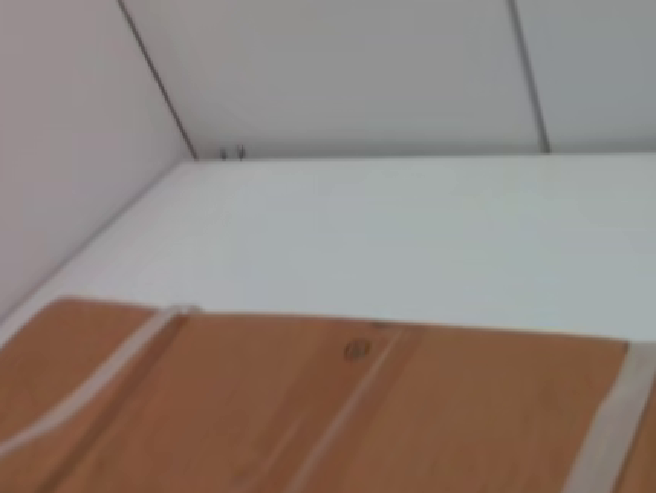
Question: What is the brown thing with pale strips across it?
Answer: It looks like a flat brown surface, perhaps cardboard or wrapping, but I can't be sure.

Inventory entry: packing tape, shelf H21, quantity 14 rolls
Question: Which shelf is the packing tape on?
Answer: The packing tape is on shelf H21.

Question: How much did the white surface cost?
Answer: Can't tell from the photo.

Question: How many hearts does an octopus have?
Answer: An octopus has three hearts.

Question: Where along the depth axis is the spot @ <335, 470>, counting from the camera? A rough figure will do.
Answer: Approx. 20 inches.

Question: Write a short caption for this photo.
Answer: A blurry close view of a brown surface with pale strips, in front of plain white and grey panels.

